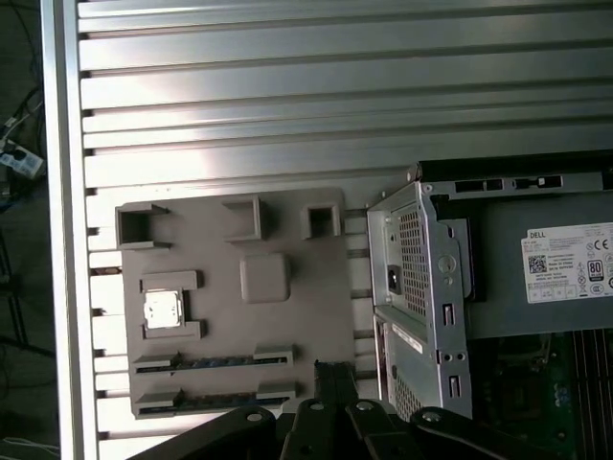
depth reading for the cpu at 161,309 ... 35 centimeters.
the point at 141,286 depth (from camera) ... 35 centimeters.
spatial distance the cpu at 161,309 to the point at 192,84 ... 22 centimeters.
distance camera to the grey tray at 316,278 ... 37 centimeters.
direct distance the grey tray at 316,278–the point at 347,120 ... 16 centimeters.
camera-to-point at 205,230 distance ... 37 centimeters.
